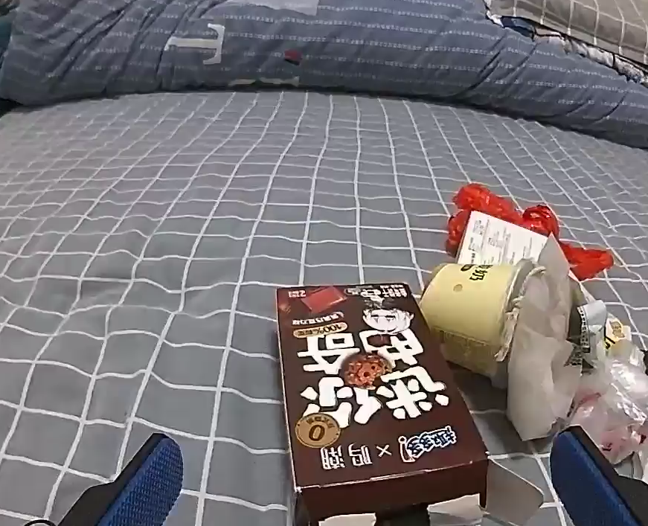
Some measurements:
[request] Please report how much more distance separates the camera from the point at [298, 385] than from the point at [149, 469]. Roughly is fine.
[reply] 6 inches
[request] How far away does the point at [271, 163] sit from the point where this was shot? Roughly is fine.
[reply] 23 inches
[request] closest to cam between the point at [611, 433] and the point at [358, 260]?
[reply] the point at [611, 433]
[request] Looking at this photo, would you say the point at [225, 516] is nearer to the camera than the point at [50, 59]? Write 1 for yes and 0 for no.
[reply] 1
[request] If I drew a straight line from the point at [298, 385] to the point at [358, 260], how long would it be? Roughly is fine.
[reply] 7 inches
